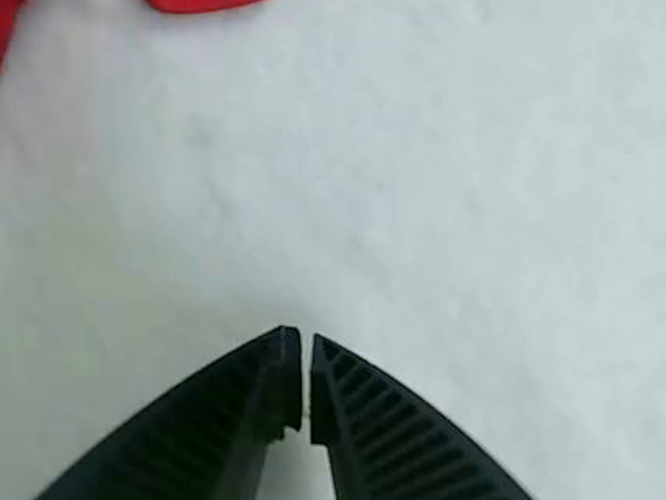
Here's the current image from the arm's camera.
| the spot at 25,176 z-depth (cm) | 17 |
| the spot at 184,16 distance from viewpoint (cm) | 17 |
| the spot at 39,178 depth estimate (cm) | 17 |
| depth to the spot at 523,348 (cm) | 16 |
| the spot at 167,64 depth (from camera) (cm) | 17 |
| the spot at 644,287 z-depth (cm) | 16 |
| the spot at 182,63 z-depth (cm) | 17 |
